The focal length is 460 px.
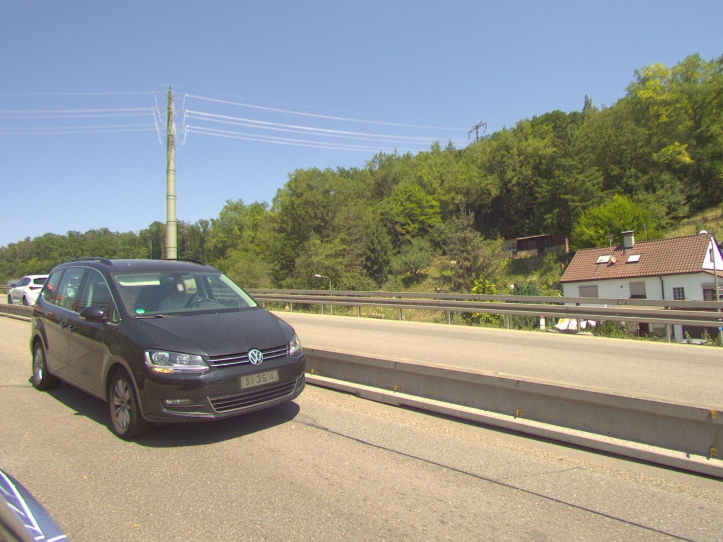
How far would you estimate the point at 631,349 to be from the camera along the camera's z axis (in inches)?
350

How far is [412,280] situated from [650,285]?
40.8 metres

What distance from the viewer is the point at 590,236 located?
4699 cm

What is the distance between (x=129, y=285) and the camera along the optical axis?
615 cm

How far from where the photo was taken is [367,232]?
7337cm

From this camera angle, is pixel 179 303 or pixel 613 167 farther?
pixel 613 167

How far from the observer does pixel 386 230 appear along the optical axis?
74.5 metres

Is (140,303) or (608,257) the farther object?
(608,257)

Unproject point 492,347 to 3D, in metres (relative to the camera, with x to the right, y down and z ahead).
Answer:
(2.67, 1.53, 9.25)

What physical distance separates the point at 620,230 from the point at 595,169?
1436 cm

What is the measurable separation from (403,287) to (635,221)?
34093 mm

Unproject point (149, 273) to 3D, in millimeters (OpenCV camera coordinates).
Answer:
(-2752, 25, 6155)

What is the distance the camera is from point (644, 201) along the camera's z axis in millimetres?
48500

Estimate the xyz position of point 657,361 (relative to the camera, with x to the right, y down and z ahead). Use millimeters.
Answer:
(4917, 1467, 7434)

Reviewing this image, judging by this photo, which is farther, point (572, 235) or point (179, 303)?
point (572, 235)

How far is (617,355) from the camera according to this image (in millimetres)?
8299

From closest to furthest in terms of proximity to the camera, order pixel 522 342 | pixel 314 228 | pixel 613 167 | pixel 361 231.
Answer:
pixel 522 342
pixel 613 167
pixel 361 231
pixel 314 228

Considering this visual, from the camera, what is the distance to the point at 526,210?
76086mm

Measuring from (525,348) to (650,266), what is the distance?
32.6 m

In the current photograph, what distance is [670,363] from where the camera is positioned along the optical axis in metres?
7.40

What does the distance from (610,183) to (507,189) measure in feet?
49.2

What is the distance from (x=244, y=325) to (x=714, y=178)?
2676 inches

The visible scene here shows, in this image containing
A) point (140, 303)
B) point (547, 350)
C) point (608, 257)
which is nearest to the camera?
point (140, 303)
